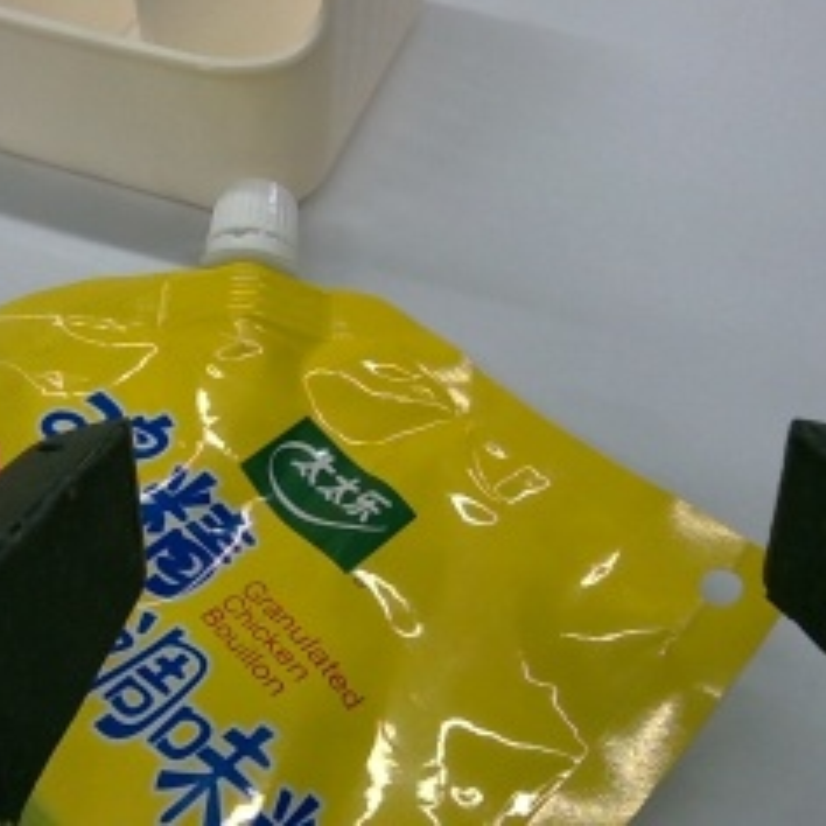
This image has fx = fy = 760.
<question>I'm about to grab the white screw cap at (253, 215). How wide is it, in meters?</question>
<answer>0.018</answer>
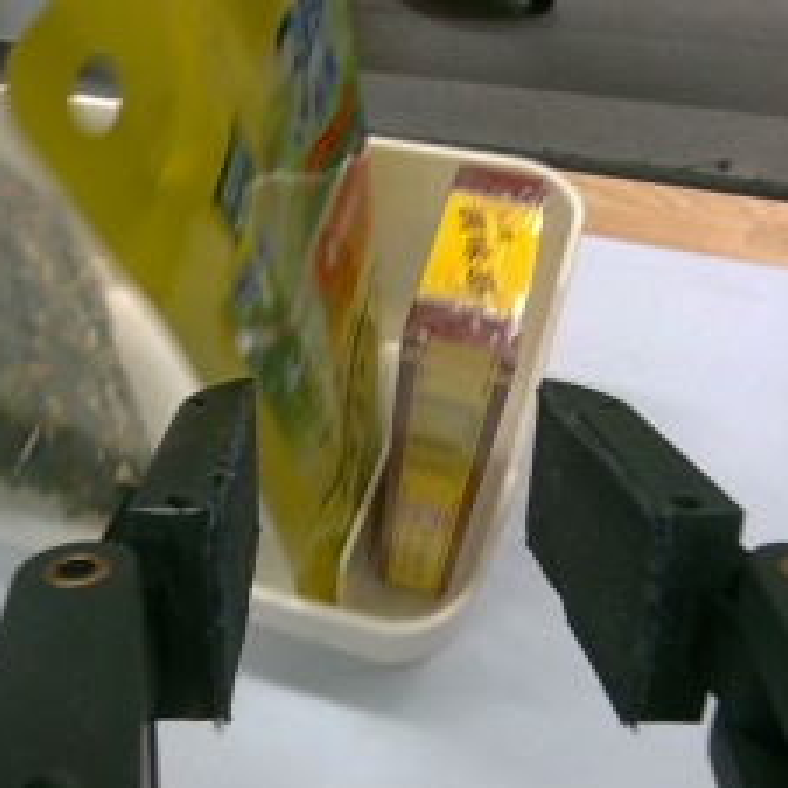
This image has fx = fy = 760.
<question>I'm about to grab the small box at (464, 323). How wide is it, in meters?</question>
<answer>0.023</answer>
